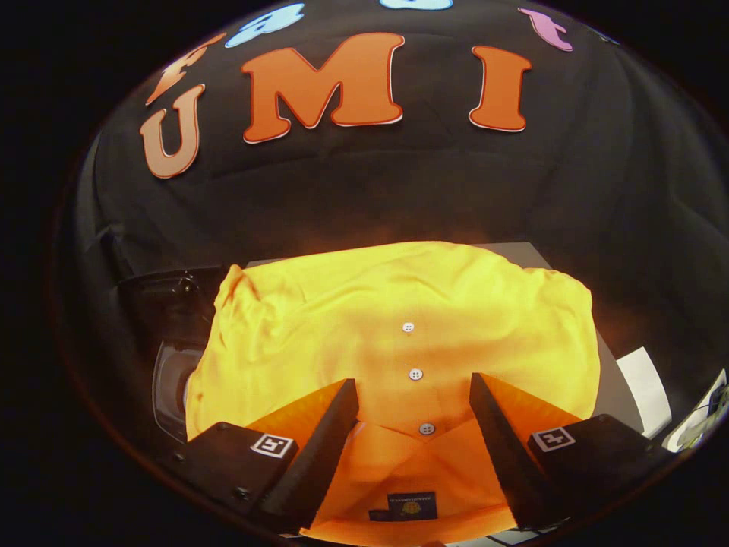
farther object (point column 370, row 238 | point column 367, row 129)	point column 370, row 238
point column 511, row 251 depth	11.4 inches
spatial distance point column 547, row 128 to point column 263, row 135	28.9 inches
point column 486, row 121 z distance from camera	17.5 inches
